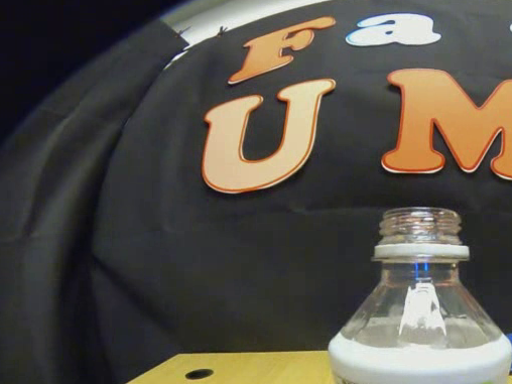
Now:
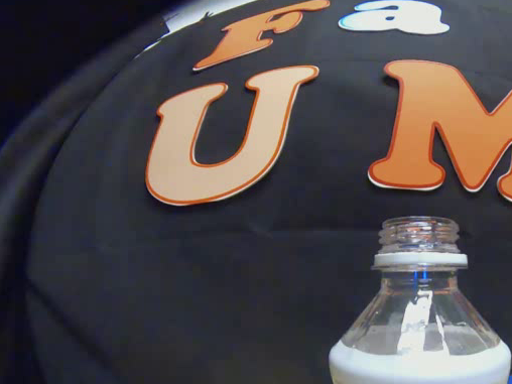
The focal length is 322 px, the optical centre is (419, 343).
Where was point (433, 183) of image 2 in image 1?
[435, 167]
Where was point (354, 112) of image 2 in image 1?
[366, 114]
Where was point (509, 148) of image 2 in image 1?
[498, 135]
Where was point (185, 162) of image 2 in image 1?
[235, 159]
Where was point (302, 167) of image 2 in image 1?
[328, 159]
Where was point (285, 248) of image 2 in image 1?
[318, 223]
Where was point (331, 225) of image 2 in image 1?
[354, 204]
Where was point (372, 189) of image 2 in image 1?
[385, 174]
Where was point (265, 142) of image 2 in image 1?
[299, 142]
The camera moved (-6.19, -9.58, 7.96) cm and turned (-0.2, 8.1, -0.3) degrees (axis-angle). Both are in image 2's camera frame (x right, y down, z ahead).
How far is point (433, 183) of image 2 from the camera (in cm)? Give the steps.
Same point in image 1: (435, 167)
Lens distortion: too large to triangulate
Depth by eye ≈ 44.1 cm
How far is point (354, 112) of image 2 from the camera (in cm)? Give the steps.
Same point in image 1: (366, 114)
Lens distortion: too large to triangulate
Depth by eye ≈ 36.6 cm
